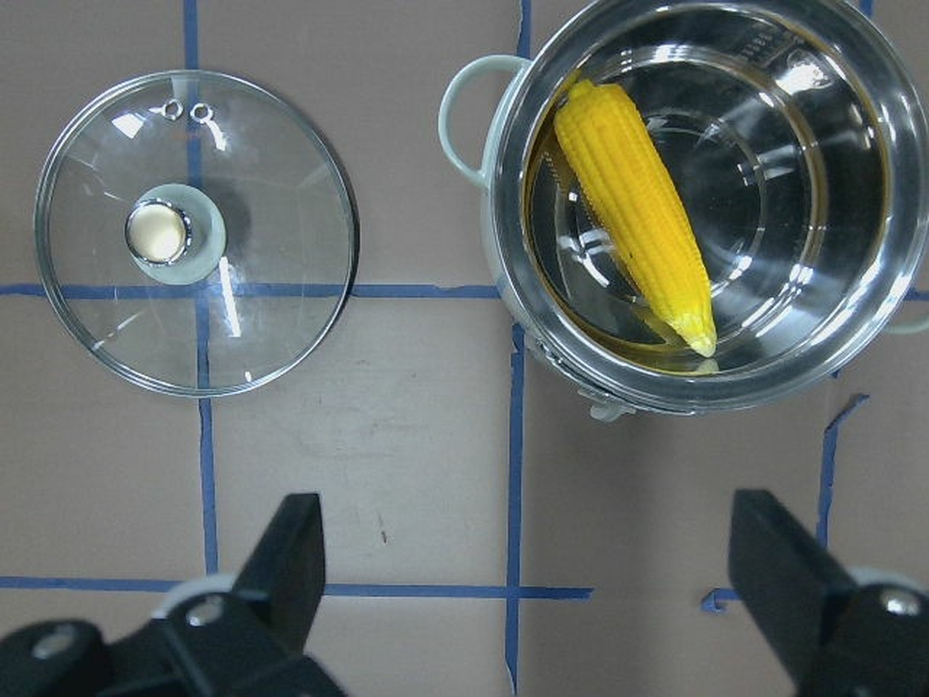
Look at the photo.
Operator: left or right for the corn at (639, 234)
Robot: Right, no doubt.
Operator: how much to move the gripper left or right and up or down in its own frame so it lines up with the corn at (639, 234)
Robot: Go 8.2 cm right and 5.2 cm up.
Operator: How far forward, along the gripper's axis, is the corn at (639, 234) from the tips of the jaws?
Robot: 27.3 cm forward.
